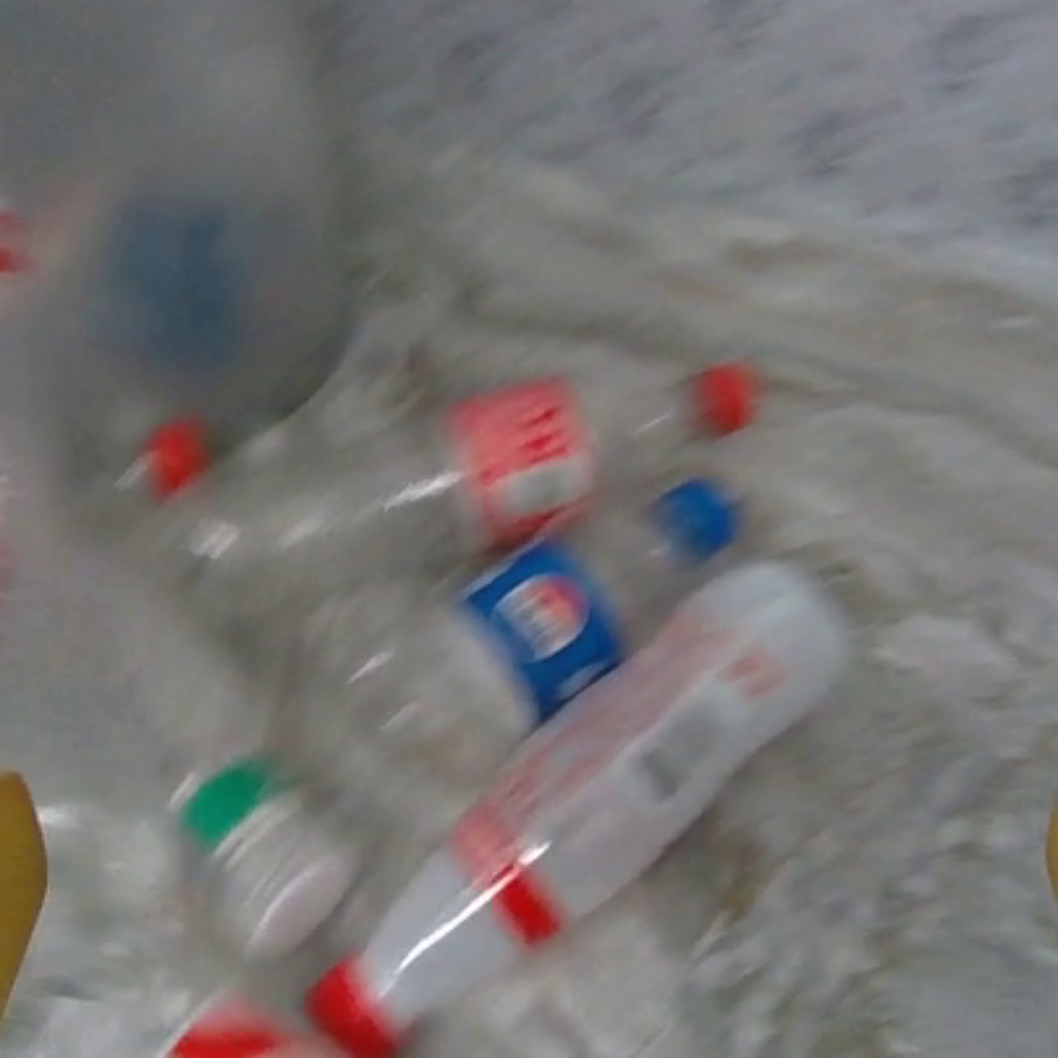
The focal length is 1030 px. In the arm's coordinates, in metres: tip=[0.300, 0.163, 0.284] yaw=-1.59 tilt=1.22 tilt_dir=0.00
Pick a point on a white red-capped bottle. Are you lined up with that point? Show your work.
White red-capped bottle: at (590, 802)
Where the gripper would land if it went straight down: below the picture
Error right in the picture: about 0.001 m
Error up in the picture: about 0.098 m
Picture right, in the arm's axes = (cos(yaw), sin(yaw)) = (cos(-1.59), sin(-1.59)) = (-0.019, -1.000)
Picture up, in the arm's axes = (-sin(yaw), cos(yaw)) = (1.000, -0.019)
Move = error right * picture right + error up * picture up = 0.001 * (-0.019, -1.000) + 0.098 * (1.000, -0.019) = (0.098, -0.003) m
Goal = tip + move = (0.300, 0.163) + (0.098, -0.003) = (0.398, 0.160) m
Distance to move = sqrt(0.098^2 + (-0.003)^2) = 0.098 m
Lined up (within 0.02 m)? 0.098 >= 0.02, so no
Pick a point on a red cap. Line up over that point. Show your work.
Red cap: at (729, 388)
Where the gripper would land if it went straight down: below the picture
Error right in the picture: about 0.070 m
Error up in the picture: about 0.284 m
Picture right, in the arm's axes = (cos(yaw), sin(yaw)) = (cos(-1.59), sin(-1.59)) = (-0.019, -1.000)
Picture up, in the arm's axes = (-sin(yaw), cos(yaw)) = (1.000, -0.019)
Move = error right * picture right + error up * picture up = 0.070 * (-0.019, -1.000) + 0.284 * (1.000, -0.019) = (0.283, -0.075) m
Goal = tip + move = (0.300, 0.163) + (0.283, -0.075) = (0.583, 0.088) m
Distance to move = sqrt(0.283^2 + (-0.075)^2) = 0.293 m
Lined up before moving (within 0.02 m)? 0.293 >= 0.02, so no
